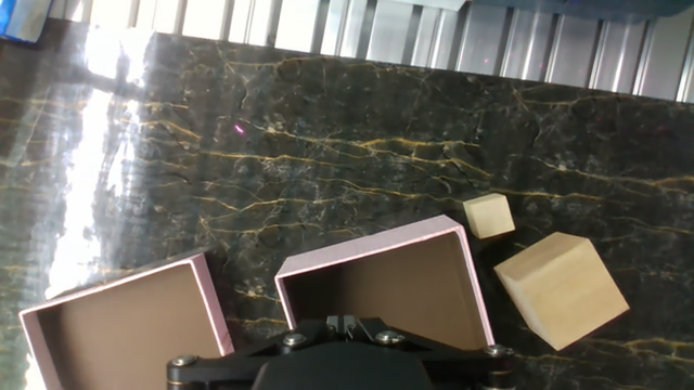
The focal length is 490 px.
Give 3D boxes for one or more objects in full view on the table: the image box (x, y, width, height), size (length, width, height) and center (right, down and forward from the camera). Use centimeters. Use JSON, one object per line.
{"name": "small wooden cube", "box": [494, 233, 135, 117], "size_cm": [6.5, 5.8, 9.1], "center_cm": [15.7, 6.9, 39.1]}
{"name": "small wooden cube", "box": [463, 194, 52, 45], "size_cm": [3.3, 3.3, 3.0], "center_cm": [11.8, 1.7, 41.8]}

